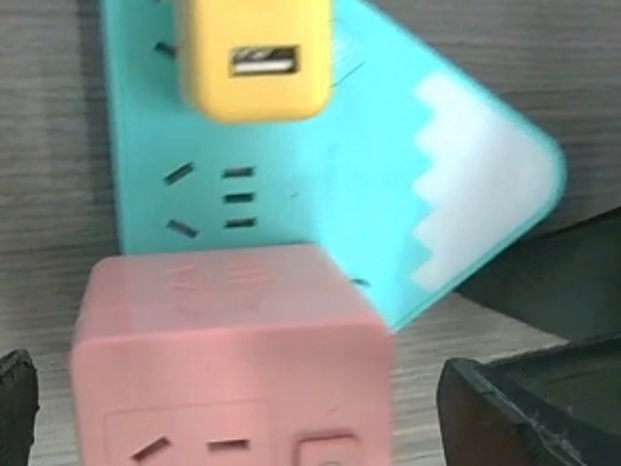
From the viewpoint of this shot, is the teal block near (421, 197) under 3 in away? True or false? False
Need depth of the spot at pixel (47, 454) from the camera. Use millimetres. Around 219 mm
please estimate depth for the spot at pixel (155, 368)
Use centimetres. Around 13.7 cm
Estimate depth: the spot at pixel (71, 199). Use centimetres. Around 21.0 cm
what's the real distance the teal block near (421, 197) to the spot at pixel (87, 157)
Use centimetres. Around 8.9 cm
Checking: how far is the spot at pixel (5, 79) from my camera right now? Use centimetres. Around 19.7 cm
